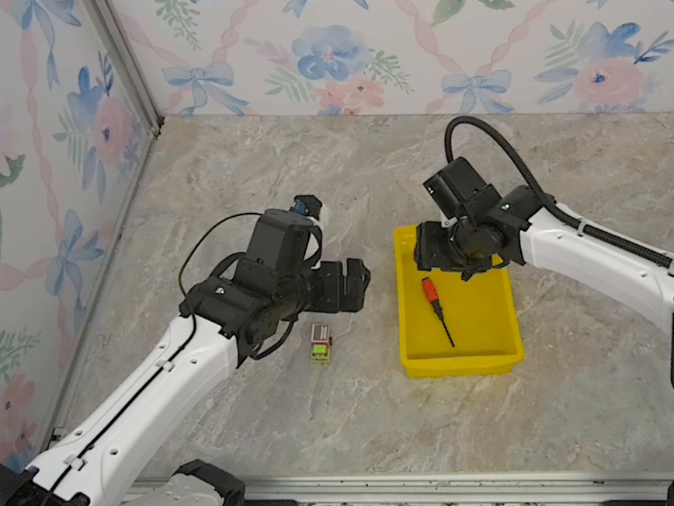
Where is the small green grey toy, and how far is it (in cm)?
(321, 337), 88.9 cm
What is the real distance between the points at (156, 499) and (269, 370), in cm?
31.5
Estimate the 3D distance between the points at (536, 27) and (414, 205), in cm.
40.7
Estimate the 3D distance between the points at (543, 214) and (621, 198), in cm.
54.2
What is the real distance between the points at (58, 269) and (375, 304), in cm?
51.3
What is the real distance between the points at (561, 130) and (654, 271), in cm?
71.3
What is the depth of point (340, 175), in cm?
114.0
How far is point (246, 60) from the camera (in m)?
1.144
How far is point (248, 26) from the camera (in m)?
1.086
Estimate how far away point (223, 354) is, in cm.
53.2
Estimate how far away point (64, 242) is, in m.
0.947
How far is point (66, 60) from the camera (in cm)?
92.7
